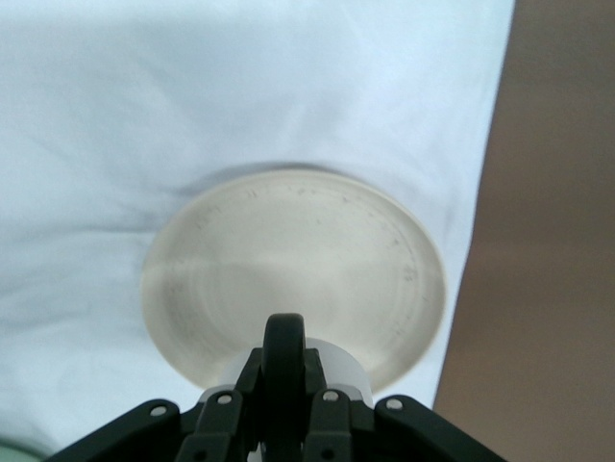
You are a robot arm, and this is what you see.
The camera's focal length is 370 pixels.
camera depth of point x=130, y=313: 31.3cm
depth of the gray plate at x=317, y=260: 28.7cm
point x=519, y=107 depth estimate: 24.5cm
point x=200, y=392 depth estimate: 35.8cm
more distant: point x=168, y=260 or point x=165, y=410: Point x=168, y=260
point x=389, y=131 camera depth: 24.7cm
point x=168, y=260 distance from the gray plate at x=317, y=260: 11.1cm
